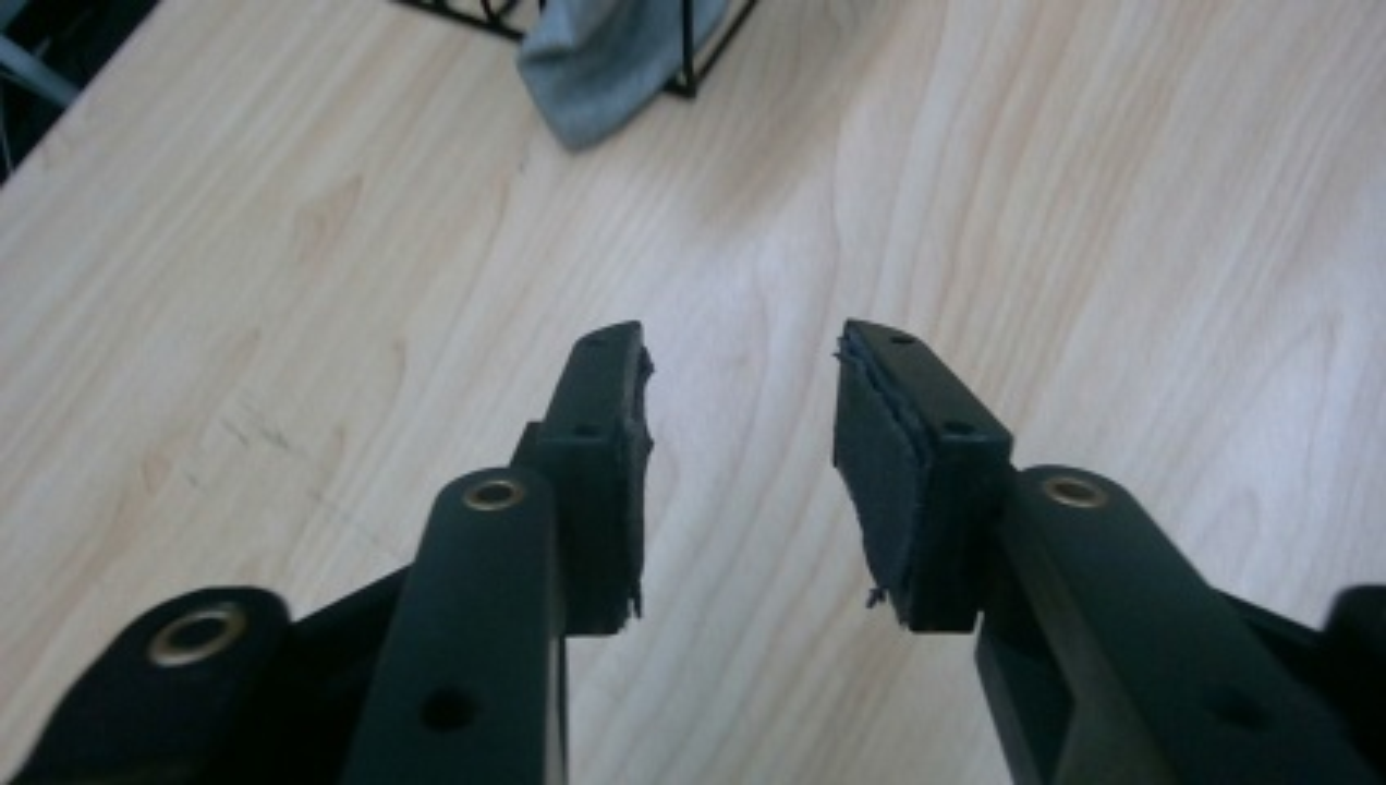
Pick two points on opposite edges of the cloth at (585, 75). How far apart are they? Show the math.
True size ≈ 5.1 cm
Edges: (521, 75), (675, 75)
Apparent size = 675 − 521 = 154 px
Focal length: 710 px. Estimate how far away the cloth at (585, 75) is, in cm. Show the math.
Depth = focal length × true size ÷ apparent size = 710 × 5.1 ÷ 154 = 23.5 cm
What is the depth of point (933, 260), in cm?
19.8
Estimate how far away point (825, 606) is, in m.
0.174
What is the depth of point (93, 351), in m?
0.269
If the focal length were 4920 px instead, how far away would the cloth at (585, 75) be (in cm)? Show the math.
Depth = focal length × true size ÷ apparent size = 4920 × 5.1 ÷ 154 = 162.9 cm
